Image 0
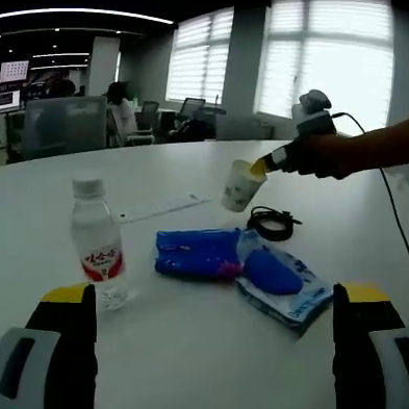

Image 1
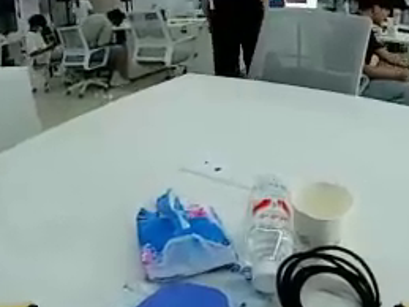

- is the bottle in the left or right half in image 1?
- right
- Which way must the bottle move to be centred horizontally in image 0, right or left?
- right
